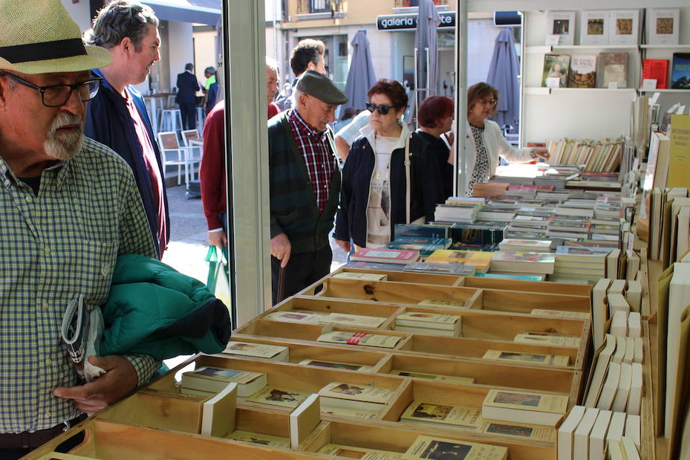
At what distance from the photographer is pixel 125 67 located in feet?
9.63

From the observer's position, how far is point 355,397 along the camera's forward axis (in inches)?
75.5

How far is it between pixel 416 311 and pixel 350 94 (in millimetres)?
14354

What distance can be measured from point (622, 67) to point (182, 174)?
7.21 meters

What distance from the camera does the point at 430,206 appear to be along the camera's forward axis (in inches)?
198

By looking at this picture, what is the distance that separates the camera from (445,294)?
9.28 feet

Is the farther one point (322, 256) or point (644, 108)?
point (644, 108)

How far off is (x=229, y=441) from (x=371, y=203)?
3.44 metres

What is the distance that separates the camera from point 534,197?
16.3 ft

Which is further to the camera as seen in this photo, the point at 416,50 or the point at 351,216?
the point at 416,50

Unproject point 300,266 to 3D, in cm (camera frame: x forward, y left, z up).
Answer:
(411, 23, -19)

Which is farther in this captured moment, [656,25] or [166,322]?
[656,25]

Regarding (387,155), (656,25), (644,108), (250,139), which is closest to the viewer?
(250,139)

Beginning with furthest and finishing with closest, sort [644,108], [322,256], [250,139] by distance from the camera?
[644,108], [322,256], [250,139]

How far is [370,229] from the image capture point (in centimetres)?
500

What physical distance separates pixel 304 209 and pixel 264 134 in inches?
38.4

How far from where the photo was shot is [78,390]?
1753mm

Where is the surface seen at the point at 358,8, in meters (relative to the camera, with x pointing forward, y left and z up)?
(24.09, -0.40, 6.69)

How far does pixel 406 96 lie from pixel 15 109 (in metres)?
3.64

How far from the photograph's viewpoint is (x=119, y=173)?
1.98 m

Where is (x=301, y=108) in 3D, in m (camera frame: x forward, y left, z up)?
(4.10, 0.22, 0.62)

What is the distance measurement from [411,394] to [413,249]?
1.51m

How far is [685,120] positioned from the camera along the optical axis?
315cm
